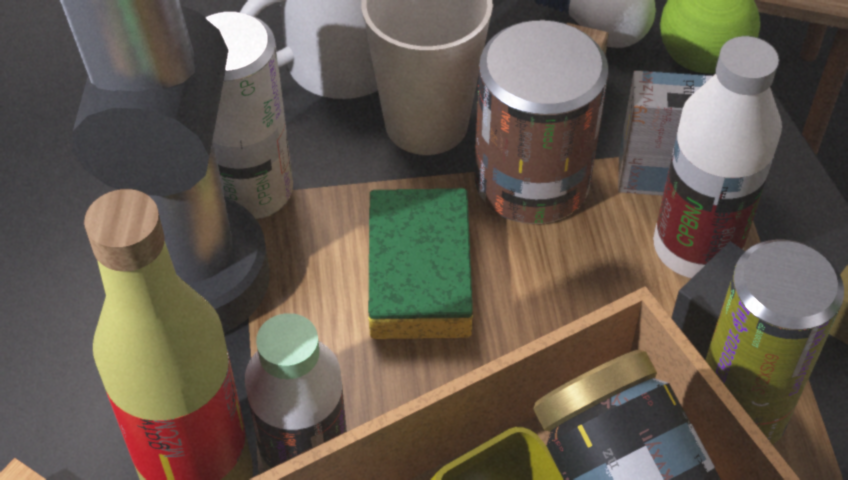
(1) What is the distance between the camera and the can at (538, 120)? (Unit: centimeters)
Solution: 75.4 centimeters
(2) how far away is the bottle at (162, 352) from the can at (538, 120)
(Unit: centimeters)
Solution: 26.9 centimeters
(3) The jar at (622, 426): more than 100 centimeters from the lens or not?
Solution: no
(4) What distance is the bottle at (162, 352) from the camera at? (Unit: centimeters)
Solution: 59.3 centimeters
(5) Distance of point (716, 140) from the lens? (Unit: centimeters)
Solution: 71.8 centimeters
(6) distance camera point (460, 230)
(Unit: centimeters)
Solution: 79.8 centimeters
